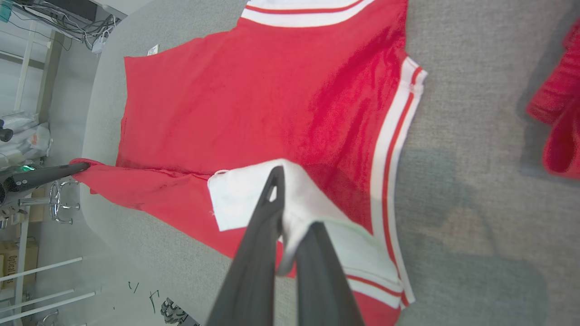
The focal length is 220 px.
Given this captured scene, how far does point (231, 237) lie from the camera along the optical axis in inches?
9.04

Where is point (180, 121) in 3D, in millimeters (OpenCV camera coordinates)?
(-143, -54, 295)

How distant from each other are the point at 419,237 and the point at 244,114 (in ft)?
0.62

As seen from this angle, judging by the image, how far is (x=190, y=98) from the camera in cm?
29.0

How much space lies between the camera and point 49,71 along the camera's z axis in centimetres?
217.0

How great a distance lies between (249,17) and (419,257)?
0.28m

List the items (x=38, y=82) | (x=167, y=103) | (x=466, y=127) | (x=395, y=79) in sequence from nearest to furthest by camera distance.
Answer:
(x=466, y=127)
(x=395, y=79)
(x=167, y=103)
(x=38, y=82)

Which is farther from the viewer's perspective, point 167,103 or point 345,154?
point 167,103

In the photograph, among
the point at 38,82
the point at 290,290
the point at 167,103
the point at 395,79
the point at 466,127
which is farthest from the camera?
the point at 38,82

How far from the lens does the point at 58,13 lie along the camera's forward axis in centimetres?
150.0

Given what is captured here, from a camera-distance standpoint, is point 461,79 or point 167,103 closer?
point 461,79

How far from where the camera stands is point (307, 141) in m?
0.20

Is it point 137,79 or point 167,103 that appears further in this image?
point 137,79

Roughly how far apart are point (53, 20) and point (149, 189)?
2289 millimetres

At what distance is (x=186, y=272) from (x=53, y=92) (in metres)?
3.30

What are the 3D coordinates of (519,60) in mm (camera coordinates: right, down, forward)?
(143, -62, 129)

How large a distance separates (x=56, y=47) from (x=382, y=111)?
3.36m

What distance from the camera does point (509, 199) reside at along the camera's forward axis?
0.413ft

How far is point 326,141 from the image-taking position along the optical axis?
187mm

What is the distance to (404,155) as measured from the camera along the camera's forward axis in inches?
6.14

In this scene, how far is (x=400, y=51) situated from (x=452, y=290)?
0.557ft

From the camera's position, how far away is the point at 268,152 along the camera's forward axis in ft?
0.70

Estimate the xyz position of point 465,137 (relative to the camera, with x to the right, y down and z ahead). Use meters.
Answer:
(0.114, -0.016, 0.139)
